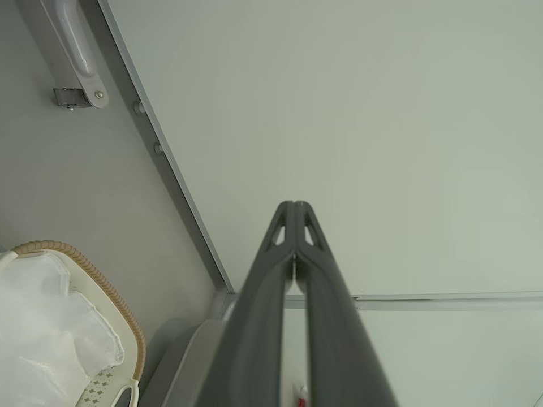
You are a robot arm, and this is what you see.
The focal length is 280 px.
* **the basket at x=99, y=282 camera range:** 16.2 in
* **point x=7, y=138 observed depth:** 17.0 in
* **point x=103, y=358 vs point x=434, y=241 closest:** point x=103, y=358
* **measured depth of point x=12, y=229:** 17.1 in
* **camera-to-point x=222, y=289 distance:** 41.6 in
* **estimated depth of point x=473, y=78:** 18.2 in
